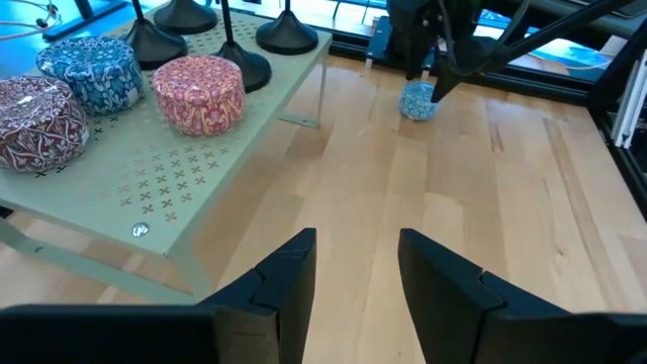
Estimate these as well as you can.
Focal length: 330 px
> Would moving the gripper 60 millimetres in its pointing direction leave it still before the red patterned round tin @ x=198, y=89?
Yes
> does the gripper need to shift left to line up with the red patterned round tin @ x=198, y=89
Yes
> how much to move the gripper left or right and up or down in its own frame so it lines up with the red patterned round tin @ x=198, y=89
Left by 97 millimetres; up by 41 millimetres
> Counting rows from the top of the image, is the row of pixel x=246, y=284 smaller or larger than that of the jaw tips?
Larger
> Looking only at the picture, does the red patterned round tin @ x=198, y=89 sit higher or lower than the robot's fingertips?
Higher
